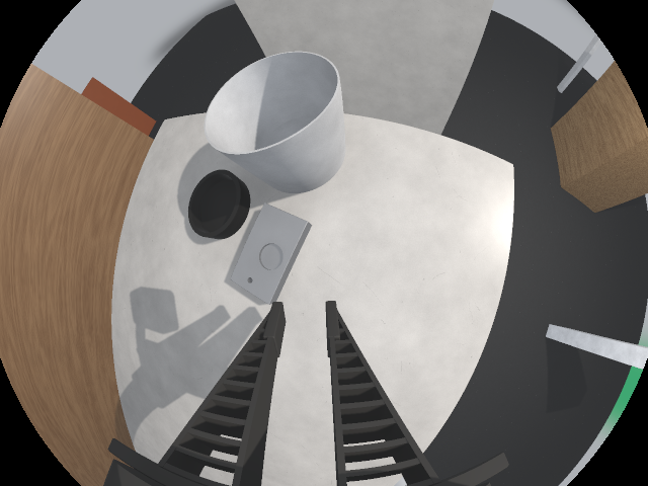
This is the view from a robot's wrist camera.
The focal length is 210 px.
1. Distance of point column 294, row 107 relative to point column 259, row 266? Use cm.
around 15.9 centimetres
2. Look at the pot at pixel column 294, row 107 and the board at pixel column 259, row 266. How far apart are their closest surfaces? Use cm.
around 1.6 centimetres
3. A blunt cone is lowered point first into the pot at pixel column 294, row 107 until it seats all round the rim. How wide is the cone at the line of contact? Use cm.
around 9.8 centimetres
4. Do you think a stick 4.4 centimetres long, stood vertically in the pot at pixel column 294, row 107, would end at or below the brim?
yes
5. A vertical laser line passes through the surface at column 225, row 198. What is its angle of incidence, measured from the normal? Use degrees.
around 0 deg
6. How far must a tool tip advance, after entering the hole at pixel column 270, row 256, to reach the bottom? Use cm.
around 0.3 centimetres
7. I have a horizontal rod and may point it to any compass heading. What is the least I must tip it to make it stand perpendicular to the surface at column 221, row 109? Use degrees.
around 3 deg
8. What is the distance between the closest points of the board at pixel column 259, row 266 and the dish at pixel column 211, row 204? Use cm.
around 1.9 centimetres
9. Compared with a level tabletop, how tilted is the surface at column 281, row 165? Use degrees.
around 87 deg
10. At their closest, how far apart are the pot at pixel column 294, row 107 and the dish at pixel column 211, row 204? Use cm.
around 1.7 centimetres
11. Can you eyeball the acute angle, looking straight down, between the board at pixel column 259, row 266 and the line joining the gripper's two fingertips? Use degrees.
around 62 deg
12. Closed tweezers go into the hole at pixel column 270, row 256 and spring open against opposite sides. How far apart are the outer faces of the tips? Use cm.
around 2.2 centimetres
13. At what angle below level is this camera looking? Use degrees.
around 77 deg
